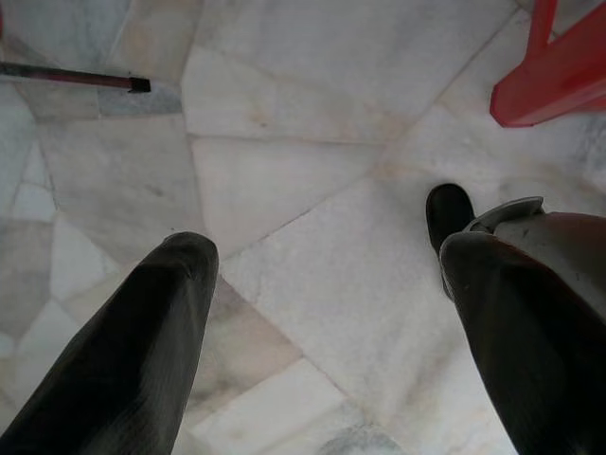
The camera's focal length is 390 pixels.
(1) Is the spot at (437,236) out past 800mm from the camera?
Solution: no
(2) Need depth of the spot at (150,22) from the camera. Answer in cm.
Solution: approx. 65.1cm
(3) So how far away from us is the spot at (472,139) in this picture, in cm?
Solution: approx. 58.6cm
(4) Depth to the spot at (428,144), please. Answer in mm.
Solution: approx. 599mm
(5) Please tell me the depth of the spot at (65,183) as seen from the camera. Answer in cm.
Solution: approx. 74.0cm
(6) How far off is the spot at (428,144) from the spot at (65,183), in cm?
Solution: approx. 68.2cm
